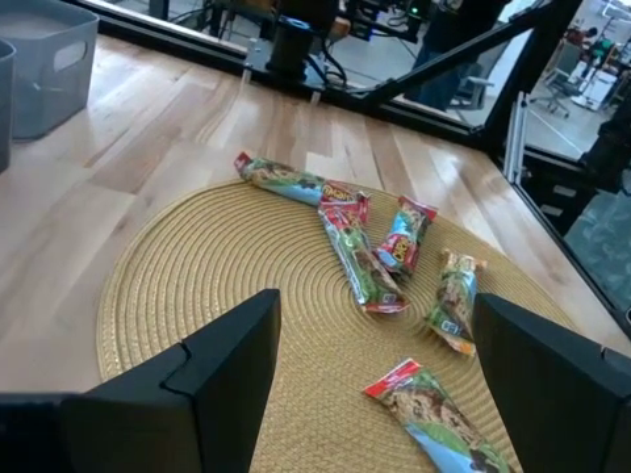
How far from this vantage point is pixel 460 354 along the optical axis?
0.29 m

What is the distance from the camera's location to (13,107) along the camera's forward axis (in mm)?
314

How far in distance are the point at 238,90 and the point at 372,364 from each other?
0.48m

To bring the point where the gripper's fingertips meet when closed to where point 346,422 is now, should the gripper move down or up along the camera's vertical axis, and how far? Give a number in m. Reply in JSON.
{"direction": "down", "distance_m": 0.080}

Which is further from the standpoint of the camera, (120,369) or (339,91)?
(339,91)

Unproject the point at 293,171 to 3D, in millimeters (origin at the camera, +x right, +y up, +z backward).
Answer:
(-20, 63, -420)

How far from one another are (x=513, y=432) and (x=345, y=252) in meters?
0.25

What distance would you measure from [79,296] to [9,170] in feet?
0.48

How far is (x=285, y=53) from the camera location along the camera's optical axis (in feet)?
2.12

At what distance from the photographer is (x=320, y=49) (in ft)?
2.21

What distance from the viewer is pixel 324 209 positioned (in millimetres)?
381

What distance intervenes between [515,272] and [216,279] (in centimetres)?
29.1

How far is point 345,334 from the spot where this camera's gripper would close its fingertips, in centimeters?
17.6

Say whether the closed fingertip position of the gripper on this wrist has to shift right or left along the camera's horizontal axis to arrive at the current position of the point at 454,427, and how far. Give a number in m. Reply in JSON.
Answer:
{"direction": "right", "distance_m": 0.056}

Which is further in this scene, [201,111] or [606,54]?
[606,54]

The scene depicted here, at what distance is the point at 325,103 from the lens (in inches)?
27.18

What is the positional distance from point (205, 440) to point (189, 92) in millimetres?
561

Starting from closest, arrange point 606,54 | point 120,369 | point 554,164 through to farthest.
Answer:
point 120,369
point 554,164
point 606,54

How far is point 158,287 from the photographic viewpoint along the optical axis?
0.27 meters

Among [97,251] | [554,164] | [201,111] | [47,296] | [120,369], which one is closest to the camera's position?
[120,369]

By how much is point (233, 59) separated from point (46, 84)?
35.8 centimetres

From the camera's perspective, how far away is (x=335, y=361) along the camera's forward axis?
0.848ft

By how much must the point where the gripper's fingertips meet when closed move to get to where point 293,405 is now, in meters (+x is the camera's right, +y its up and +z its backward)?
(-0.030, -0.070, -0.119)

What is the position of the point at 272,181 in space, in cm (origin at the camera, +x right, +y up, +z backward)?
(-3.8, 5.0, -39.6)

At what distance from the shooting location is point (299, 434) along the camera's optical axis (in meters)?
0.21

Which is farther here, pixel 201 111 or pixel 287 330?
pixel 201 111

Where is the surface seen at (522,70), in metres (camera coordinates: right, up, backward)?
(0.328, 0.264, -0.649)
